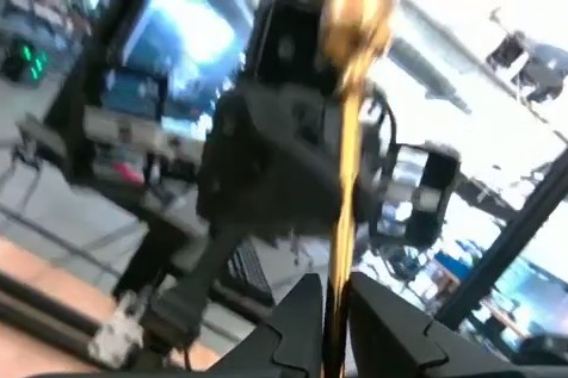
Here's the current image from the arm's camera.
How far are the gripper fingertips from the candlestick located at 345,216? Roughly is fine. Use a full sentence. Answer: Right now, the candlestick located at 345,216 is 2 centimeters from the gripper tips.
